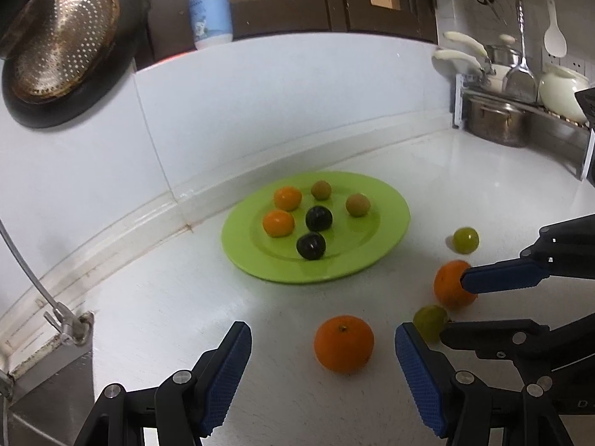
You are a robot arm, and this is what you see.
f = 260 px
Question: I need to know which of the green plate and the orange at (343, 341) is farther from the camera.
Answer: green plate

Question: Could you tell me the width of the orange at (343, 341)? (in meters) Leave out the unit.
Answer: 0.04

